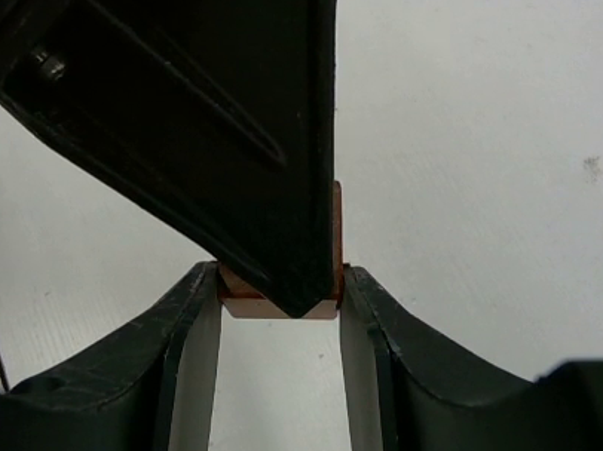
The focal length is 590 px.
(1) Tell me the distance from the viewpoint to pixel (205,211). In inches, please.
Solution: Approximately 4.6 inches
(2) Camera-to-pixel (254,254) range (inches)?
Solution: Approximately 4.9 inches
(3) I want to know how far pixel (511,196) is from the camera. In inches, please.
Solution: Approximately 16.9 inches
(4) What's the depth to pixel (468,187) (inches)?
Solution: Approximately 16.9 inches
(5) At what distance from the camera does pixel (46,349) appear (inches)?
Solution: Approximately 15.3 inches
(6) Are the camera and pixel (412,205) separated by more than 10 inches? Yes or no?
Solution: Yes
